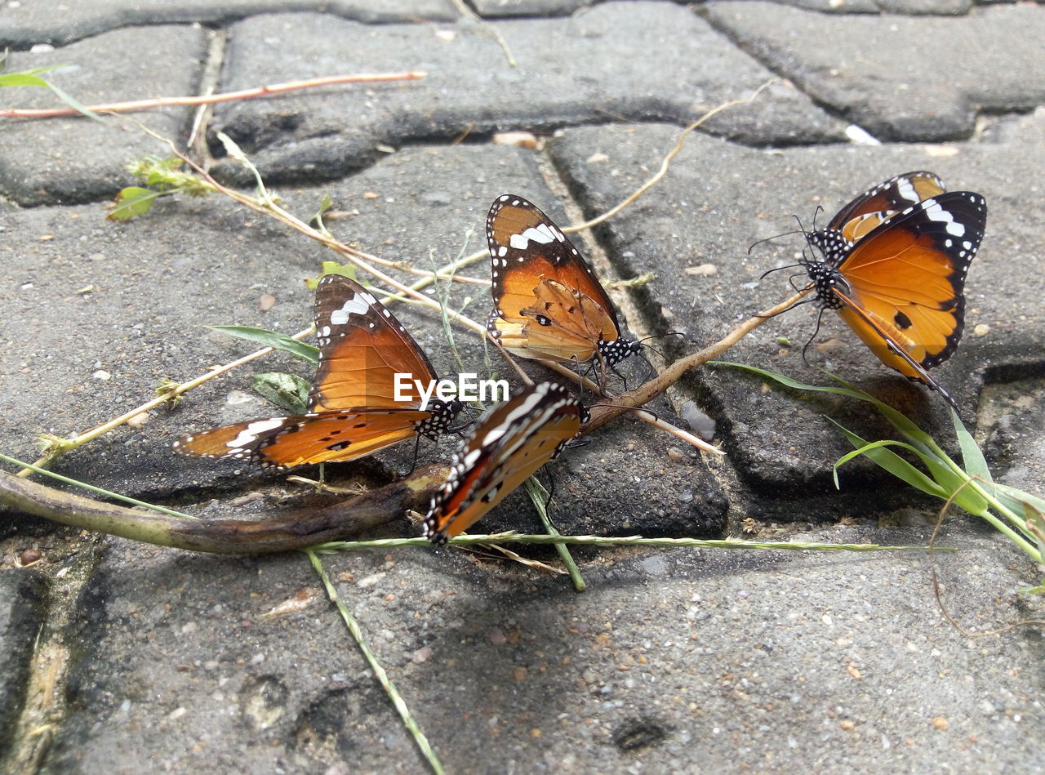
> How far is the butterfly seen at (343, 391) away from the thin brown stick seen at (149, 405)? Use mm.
approximately 39 millimetres
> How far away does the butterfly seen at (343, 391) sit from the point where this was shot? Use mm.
approximately 247 millimetres
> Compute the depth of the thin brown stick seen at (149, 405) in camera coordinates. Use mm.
approximately 247 millimetres
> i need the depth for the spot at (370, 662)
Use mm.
approximately 208 millimetres
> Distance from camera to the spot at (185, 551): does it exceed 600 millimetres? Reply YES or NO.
NO
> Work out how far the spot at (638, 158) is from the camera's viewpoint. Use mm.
approximately 330 millimetres
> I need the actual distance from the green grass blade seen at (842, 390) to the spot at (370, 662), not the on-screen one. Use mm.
approximately 112 millimetres
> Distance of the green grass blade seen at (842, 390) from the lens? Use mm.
approximately 252 millimetres
